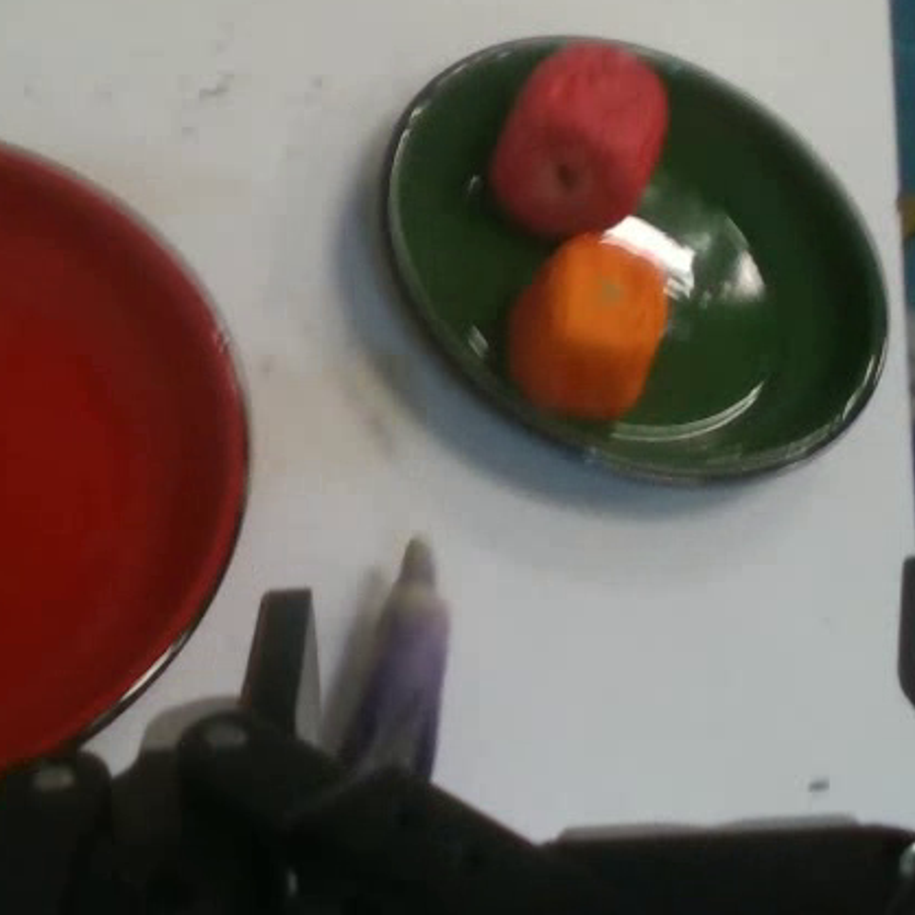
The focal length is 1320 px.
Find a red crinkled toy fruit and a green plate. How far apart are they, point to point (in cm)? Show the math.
Red crinkled toy fruit: pixel (587, 121), depth ≈ 53.0 cm
Green plate: pixel (767, 362), depth ≈ 56.9 cm
Offset in the image plane ≈ 12.7 cm
Depth offset = 56.9 - 53.0 = 3.9 cm
Straight-line distance = sqrt(offset in the image plane^2 + depth offset^2) = sqrt(12.7^2 + 3.9^2) = 13.3 cm
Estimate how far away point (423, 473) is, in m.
0.500
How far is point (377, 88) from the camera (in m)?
0.598
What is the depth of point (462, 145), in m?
0.578
